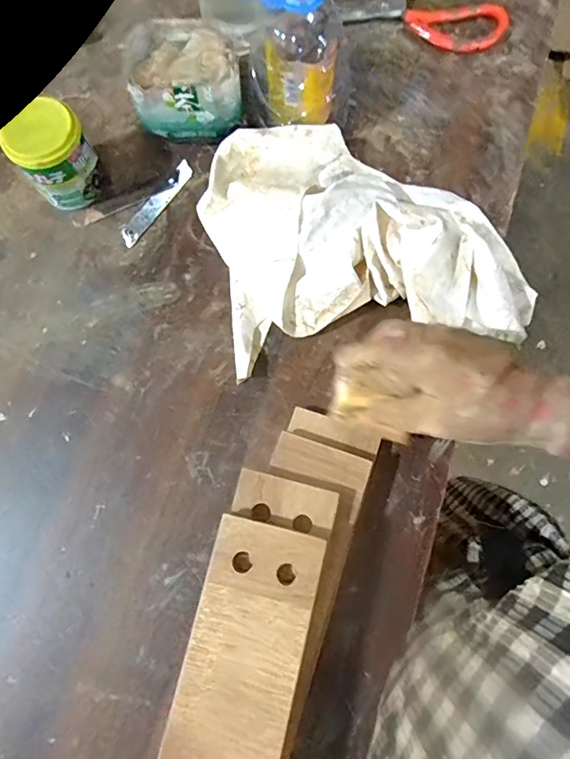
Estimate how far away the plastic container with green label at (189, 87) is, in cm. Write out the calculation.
Edge pixels: (183, 18), (182, 142)
Real span ~ 11.8 cm
Apparent span = sqrt((183 - 182)**2 + (142 - 18)**2) = 124 px
Focal length ~ 480 px
Distance from the camera = focal length * real span / apparent span = 480 * 11.8 / 124 = 45.7 cm
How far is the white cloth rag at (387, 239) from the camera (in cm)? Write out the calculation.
Edge pixels: (230, 293), (536, 293)
Real span ~ 27.2 cm
Apparent span = 536 - 230 = 306 px
Distance from the camera = focal length * real span / apparent span = 480 * 27.2 / 306 = 42.7 cm
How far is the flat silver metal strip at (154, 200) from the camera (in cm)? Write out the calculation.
Edge pixels: (189, 165), (124, 242)
Real span ~ 9.9 cm
Apparent span = sqrt((189 - 124)**2 + (242 - 165)**2) = 101 px
Distance from the camera = focal length * real span / apparent span = 480 * 9.9 / 101 = 47.0 cm
